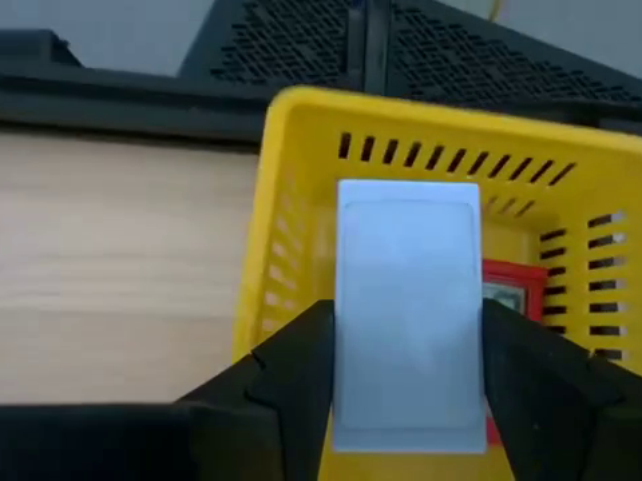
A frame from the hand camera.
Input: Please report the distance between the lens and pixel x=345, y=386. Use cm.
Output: 9.4cm
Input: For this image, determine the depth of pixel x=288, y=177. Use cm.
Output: 12.8cm
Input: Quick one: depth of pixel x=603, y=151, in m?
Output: 0.117m
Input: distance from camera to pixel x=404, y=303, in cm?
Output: 9.7cm
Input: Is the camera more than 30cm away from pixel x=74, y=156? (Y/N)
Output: N
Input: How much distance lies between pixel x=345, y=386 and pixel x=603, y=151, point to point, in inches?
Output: 3.9in
